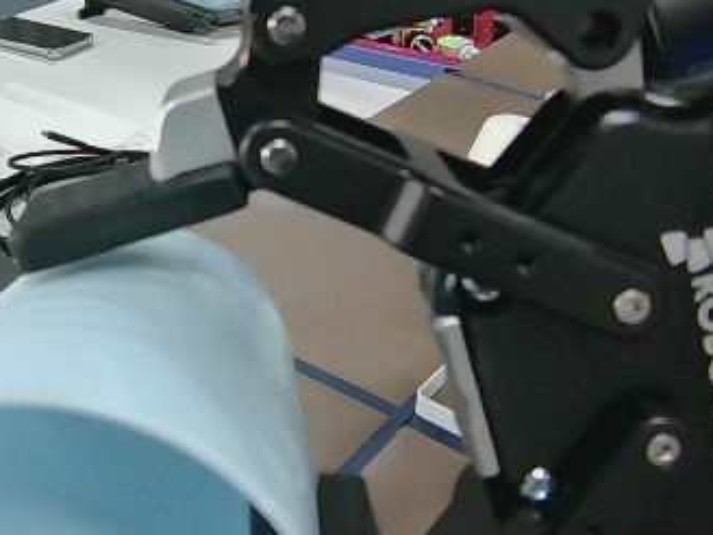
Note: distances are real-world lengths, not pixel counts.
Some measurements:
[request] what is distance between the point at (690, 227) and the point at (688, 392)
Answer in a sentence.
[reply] The actual distance between the point at (690, 227) and the point at (688, 392) is close to 0.027 m.
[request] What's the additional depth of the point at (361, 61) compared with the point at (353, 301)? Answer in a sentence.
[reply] The depth gap between the point at (353, 301) and the farther point at (361, 61) is 0.553 m.
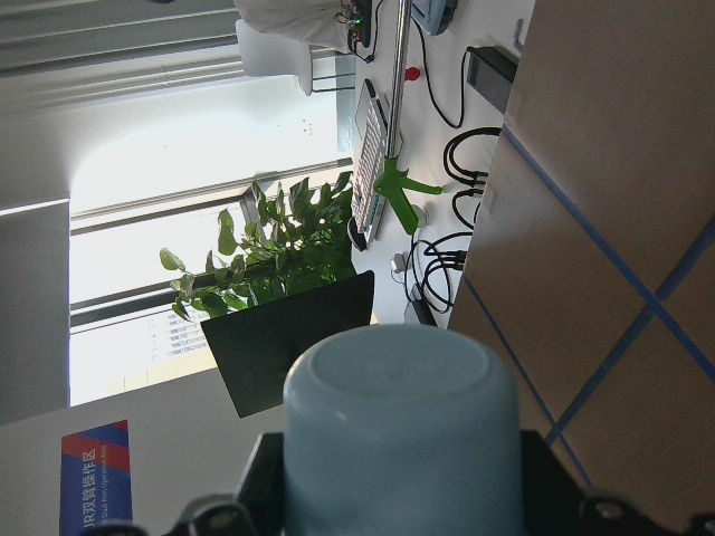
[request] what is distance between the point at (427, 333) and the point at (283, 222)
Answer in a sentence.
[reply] The actual distance between the point at (427, 333) and the point at (283, 222) is close to 3.003 m.
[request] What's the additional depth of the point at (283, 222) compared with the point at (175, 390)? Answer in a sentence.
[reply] The depth gap between the point at (175, 390) and the farther point at (283, 222) is 0.532 m.
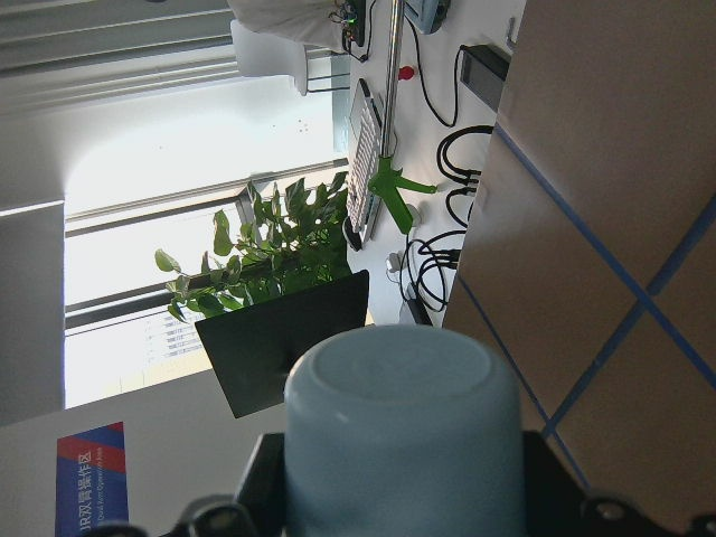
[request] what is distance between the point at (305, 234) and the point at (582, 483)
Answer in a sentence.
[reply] The actual distance between the point at (305, 234) and the point at (582, 483) is close to 2.525 m.
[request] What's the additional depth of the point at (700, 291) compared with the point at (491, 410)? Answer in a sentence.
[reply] The depth gap between the point at (491, 410) and the farther point at (700, 291) is 0.241 m.
